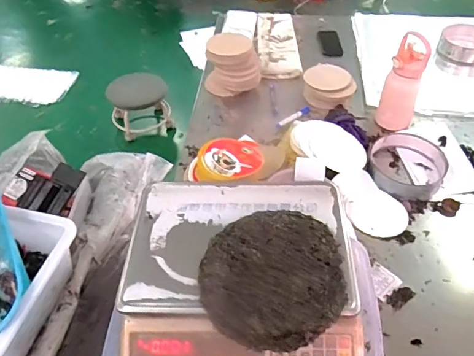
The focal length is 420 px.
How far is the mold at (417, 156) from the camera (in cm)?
106.6
